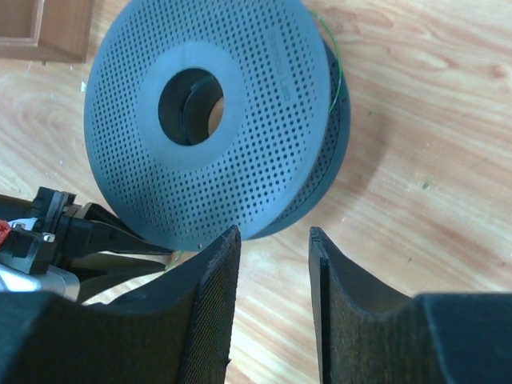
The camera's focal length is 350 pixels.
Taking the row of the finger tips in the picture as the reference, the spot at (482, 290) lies below it.
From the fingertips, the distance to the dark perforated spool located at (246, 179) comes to 0.078m.
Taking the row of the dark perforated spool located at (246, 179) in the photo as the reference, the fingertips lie below it.
